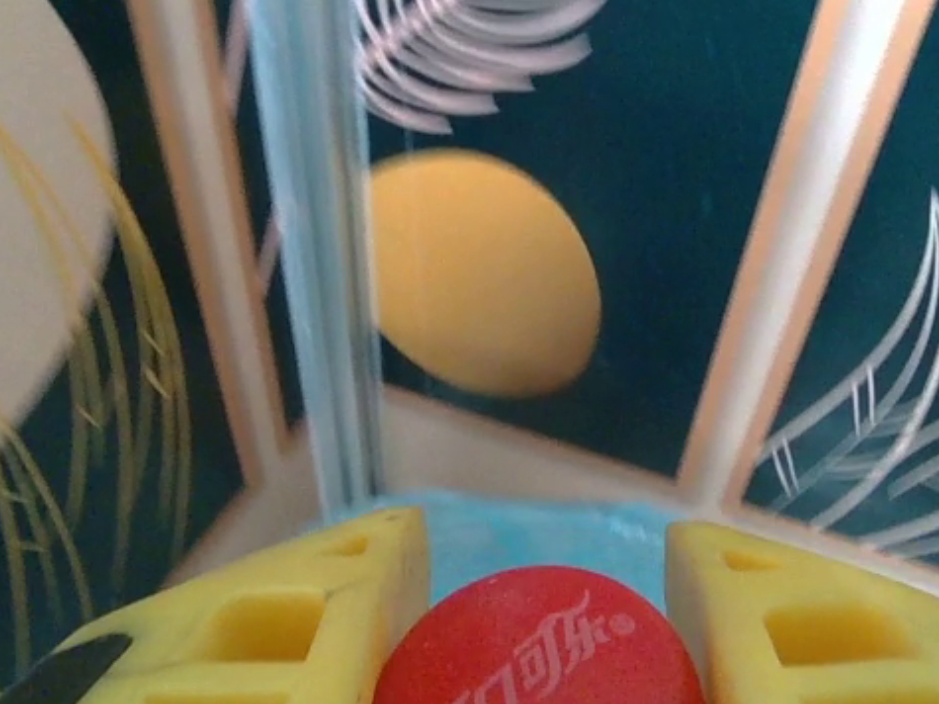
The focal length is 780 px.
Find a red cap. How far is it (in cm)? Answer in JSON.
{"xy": [534, 651], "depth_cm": 7.6}
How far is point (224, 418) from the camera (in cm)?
45.2
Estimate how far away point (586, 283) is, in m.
0.446
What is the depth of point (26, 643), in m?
0.350
